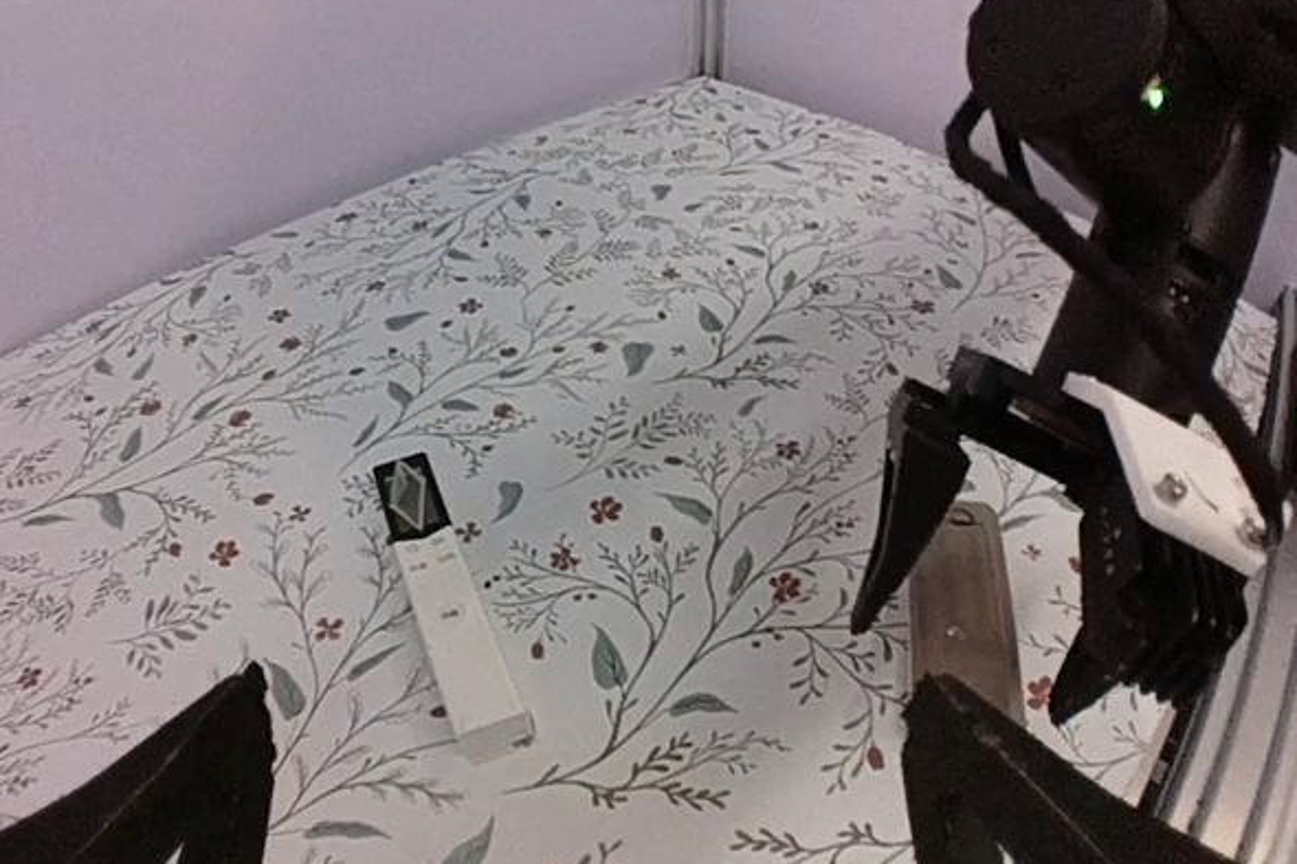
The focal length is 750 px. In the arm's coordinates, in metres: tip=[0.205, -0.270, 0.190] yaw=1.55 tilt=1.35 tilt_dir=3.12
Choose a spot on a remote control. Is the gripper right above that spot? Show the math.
Remote control: at (489, 715)
Where the gripper would land: below the image
Gap right in the image ≈ -0.040 m
Gap up in the image ≈ 0.074 m
Image right, in the arm's axes = (cos(yaw), sin(yaw)) = (cos(1.55), sin(1.55)) = (0.021, 1.000)
Image up, in the arm's axes = (-sin(yaw), cos(yaw)) = (-1.000, 0.021)
Move = gap right × image right + gap up × image up = -0.040 × (0.021, 1.000) + 0.074 × (-1.000, 0.021) = (-0.075, -0.038) m
Goal = tip + move = (0.205, -0.270) + (-0.075, -0.038) = (0.130, -0.308) m
Distance to move = √((-0.075)² + (-0.038)²) = 0.084 m
Lined up (within 0.02 m)? 0.084 ≥ 0.02, so no
